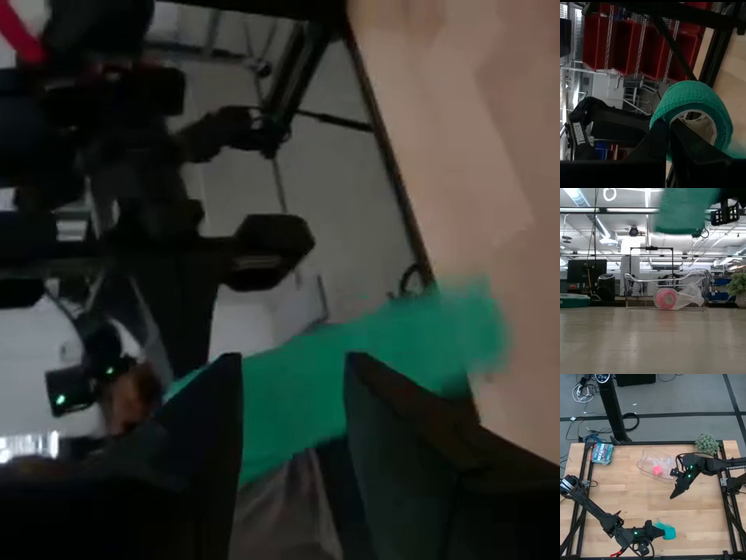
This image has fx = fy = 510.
(1) How far away from the viewer does the spot at pixel (543,337) sit (cm)?
Solution: 35.8 centimetres
(2) How far is the spot at pixel (417,102) from me, looking through this camera (cm)?
Solution: 47.9 centimetres
(3) What's the 3D distance the spot at pixel (543,337) to the spot at pixel (543,341) (cm)?
Solution: 0.2 centimetres
(4) Estimate how far from the lens the spot at pixel (171,445) is. Answer in cm.
Solution: 6.3 centimetres
